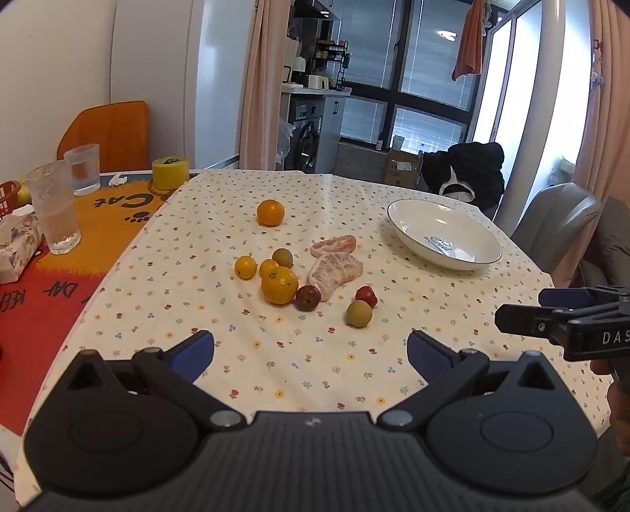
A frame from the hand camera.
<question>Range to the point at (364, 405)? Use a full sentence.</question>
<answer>The point at (364, 405) sits 219 millimeters from the camera.</answer>
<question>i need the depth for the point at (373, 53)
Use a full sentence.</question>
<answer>The depth of the point at (373, 53) is 2335 millimeters.</answer>
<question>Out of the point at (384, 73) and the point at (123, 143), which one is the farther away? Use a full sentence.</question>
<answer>Of the point at (384, 73) and the point at (123, 143), the more remote from the camera is the point at (384, 73).</answer>
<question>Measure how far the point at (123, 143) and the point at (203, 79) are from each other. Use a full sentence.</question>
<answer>Between the point at (123, 143) and the point at (203, 79), the distance is 388 millimeters.</answer>
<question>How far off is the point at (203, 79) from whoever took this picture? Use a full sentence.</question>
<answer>In this image, the depth of the point at (203, 79) is roughly 848 millimeters.</answer>
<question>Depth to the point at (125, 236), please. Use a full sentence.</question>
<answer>The camera is separated from the point at (125, 236) by 374 millimeters.</answer>
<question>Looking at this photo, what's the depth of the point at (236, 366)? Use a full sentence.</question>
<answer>The point at (236, 366) is at a depth of 234 millimeters.</answer>
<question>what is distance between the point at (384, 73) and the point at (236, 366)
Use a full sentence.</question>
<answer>A straight line from the point at (384, 73) to the point at (236, 366) would be 3030 millimeters long.</answer>
